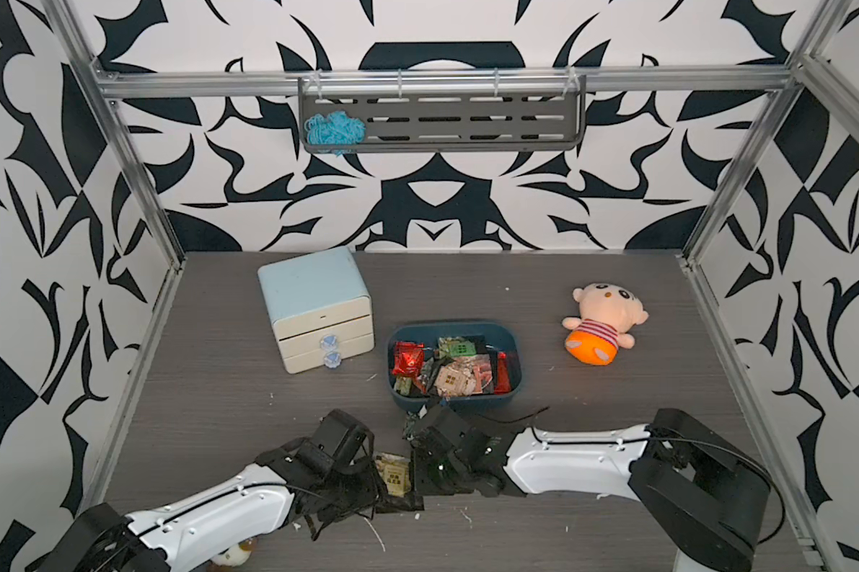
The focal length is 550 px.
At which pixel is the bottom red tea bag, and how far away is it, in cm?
(502, 387), 98.5 cm
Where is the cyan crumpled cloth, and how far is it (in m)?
(334, 132), 0.921 m
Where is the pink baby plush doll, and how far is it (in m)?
(609, 313), 1.025 m
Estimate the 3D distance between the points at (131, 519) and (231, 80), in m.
0.753
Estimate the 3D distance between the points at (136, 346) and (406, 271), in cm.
59.1
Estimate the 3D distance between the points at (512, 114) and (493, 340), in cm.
40.8
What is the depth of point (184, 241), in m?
1.242
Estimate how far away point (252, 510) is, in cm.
56.0
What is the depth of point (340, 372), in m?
1.024
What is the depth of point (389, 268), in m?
1.231
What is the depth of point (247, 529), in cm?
55.7
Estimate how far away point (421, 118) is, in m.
0.952
